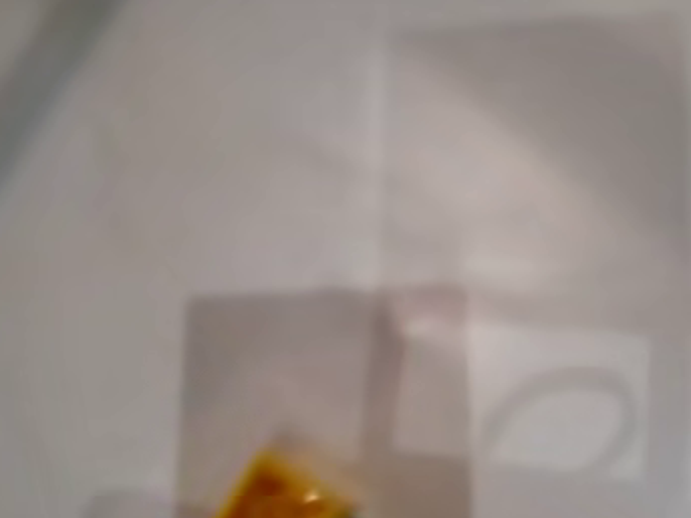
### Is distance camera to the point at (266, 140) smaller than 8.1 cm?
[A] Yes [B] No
B

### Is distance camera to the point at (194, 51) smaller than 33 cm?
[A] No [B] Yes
B

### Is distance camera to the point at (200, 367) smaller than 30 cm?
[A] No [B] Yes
B

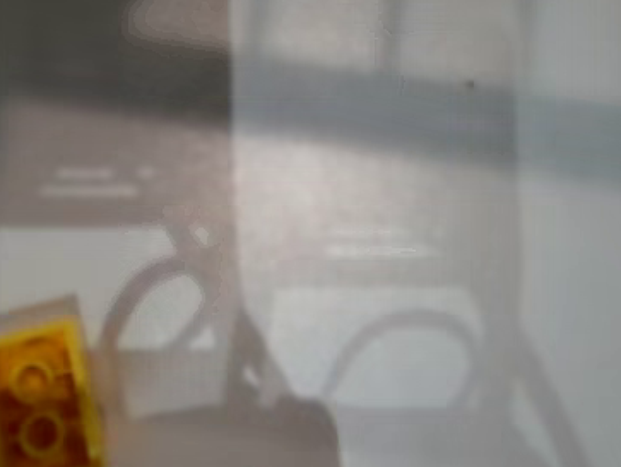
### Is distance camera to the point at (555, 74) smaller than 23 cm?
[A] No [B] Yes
B

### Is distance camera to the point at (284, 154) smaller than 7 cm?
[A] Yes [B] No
B

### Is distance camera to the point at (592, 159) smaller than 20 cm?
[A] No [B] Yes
B

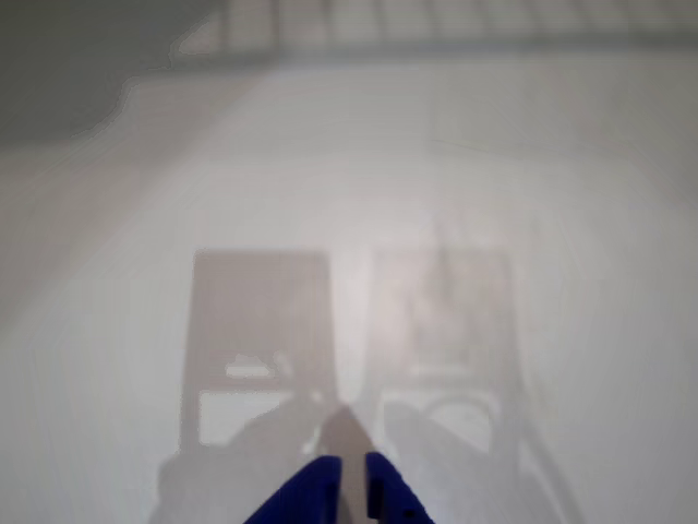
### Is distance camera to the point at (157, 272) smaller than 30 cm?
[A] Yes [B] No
A

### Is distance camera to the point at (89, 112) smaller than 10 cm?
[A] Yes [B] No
B

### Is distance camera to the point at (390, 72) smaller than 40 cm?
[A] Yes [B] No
A

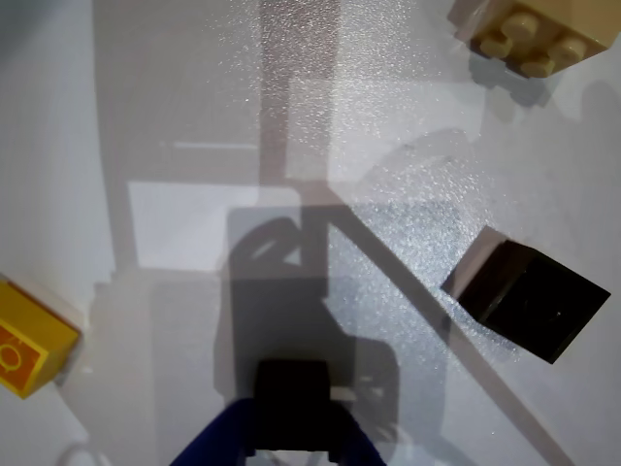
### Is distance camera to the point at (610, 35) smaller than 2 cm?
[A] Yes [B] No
B

